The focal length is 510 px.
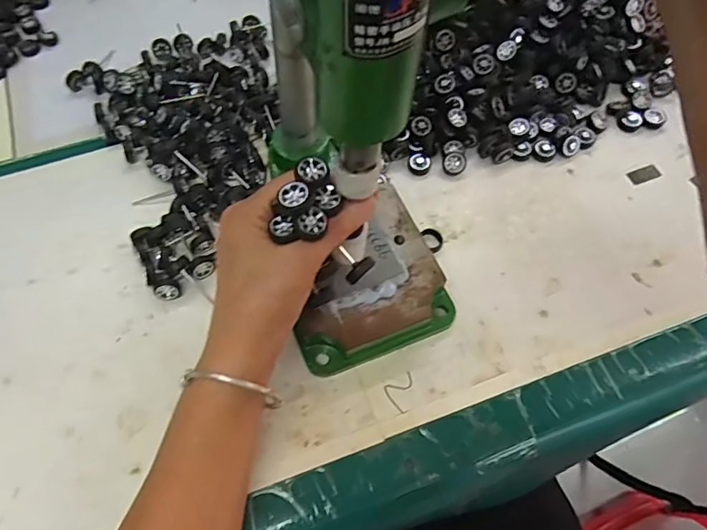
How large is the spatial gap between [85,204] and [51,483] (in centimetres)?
21.9

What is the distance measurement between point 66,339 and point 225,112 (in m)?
0.233

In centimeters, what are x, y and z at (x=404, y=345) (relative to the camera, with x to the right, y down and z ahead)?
(3.7, 5.9, 37.7)

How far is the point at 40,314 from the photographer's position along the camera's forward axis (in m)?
0.372

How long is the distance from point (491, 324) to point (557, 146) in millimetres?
178

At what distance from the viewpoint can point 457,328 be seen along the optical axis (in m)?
0.390

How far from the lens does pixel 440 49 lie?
18.41 inches

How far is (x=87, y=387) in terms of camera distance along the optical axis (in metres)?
0.351

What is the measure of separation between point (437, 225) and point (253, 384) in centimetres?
21.6

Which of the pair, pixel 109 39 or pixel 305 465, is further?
pixel 109 39

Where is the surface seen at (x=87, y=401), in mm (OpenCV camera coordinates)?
(-186, 96, 347)

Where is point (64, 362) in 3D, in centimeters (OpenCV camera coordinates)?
(-21.0, 7.1, 35.8)

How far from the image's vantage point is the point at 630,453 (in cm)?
111.0

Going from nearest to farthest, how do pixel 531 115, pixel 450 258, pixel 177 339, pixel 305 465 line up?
pixel 305 465
pixel 177 339
pixel 450 258
pixel 531 115

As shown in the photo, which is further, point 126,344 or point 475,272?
point 475,272

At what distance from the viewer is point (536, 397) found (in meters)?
0.369

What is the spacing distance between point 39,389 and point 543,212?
0.409m

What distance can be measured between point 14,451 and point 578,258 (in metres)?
0.434

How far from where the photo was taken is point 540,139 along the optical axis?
1.526 ft

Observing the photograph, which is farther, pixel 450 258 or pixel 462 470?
pixel 450 258

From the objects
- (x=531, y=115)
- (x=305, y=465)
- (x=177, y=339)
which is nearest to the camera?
(x=305, y=465)

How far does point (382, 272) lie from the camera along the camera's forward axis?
1.198 ft

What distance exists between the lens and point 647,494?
95.3 centimetres
